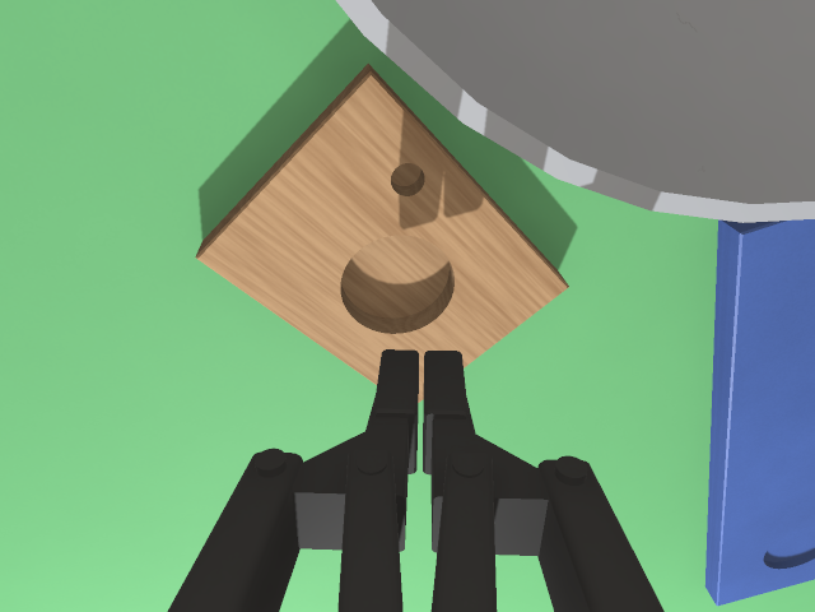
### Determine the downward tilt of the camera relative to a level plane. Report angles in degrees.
56

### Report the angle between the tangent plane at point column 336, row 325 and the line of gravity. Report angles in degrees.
90

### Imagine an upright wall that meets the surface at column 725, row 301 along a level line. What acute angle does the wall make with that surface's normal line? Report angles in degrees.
90

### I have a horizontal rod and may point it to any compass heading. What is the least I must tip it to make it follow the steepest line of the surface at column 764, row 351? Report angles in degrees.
0

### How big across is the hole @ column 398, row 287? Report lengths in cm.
3

